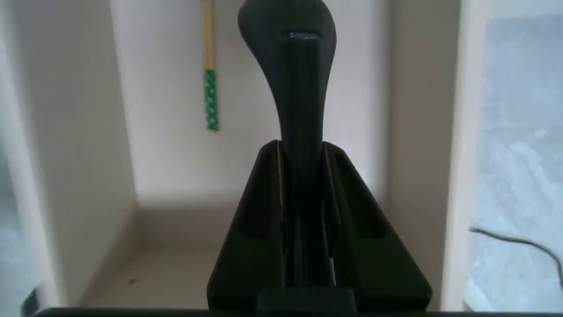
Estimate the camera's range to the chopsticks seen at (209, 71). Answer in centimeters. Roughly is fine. Looks like 33 centimeters.
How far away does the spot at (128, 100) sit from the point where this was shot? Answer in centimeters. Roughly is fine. Maybe 33 centimeters.
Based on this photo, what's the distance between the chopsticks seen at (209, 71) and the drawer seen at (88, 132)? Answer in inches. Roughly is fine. It's about 5 inches.
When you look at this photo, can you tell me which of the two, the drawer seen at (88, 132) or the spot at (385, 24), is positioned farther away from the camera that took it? The spot at (385, 24) is more distant.
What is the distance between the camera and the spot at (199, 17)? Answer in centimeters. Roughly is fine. Roughly 32 centimeters.
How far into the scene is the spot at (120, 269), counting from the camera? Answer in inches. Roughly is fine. Close to 13 inches.
